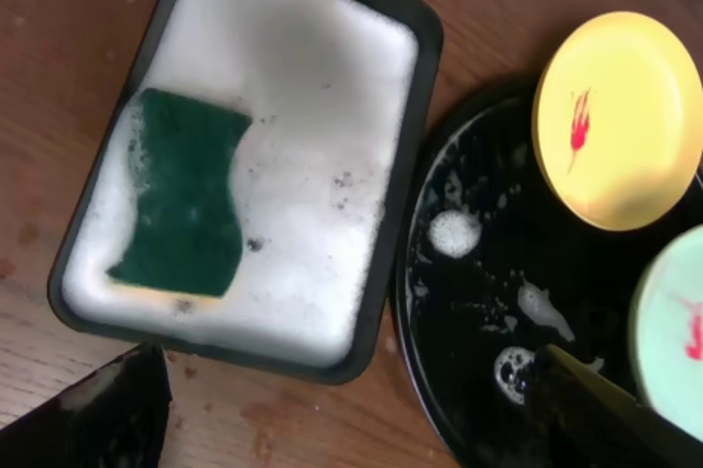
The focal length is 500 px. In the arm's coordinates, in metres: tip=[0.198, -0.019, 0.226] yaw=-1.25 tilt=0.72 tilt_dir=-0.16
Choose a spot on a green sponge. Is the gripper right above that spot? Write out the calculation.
Green sponge: pixel (182, 210)
Going straight down, the gripper lands at: (209, 305)
Error right in the picture ≈ -0.020 m
Error up in the picture ≈ 0.055 m
Picture right, in the arm's axes = (cos(yaw), sin(yaw)) = (cos(-1.25), sin(-1.25)) = (0.315, -0.949)
Picture up, in the arm's axes = (-sin(yaw), cos(yaw)) = (0.949, 0.315)
Move = error right × picture right + error up × picture up = -0.020 × (0.315, -0.949) + 0.055 × (0.949, 0.315) = (0.046, 0.036) m
New position = tip + move = (0.198, -0.019) + (0.046, 0.036) = (0.244, 0.017) m
Distance to move = √(0.046² + 0.036²) = 0.058 m
Lined up (within 0.02 m)? 0.058 ≥ 0.02, so no
